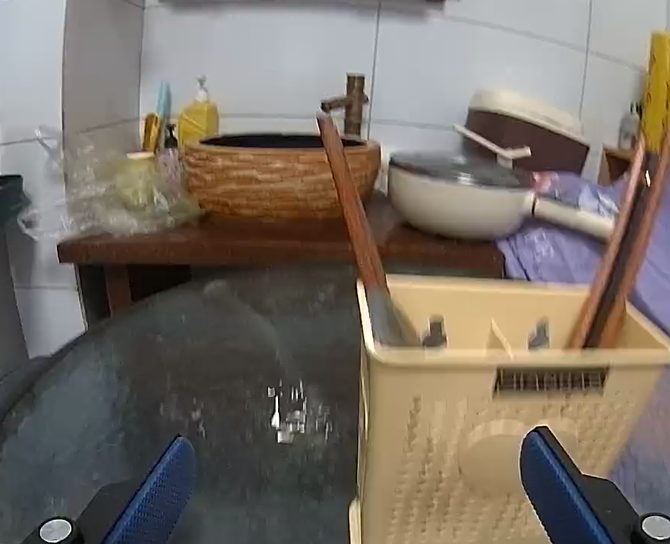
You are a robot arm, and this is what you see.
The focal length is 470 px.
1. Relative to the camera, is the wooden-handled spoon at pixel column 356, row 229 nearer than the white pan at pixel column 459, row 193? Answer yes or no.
yes
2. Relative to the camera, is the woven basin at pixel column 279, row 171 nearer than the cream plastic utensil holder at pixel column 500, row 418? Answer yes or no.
no
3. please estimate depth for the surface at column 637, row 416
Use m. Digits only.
0.179
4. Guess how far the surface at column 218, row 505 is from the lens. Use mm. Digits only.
270
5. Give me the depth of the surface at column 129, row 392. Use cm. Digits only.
37.5
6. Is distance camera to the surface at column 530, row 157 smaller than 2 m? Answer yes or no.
yes
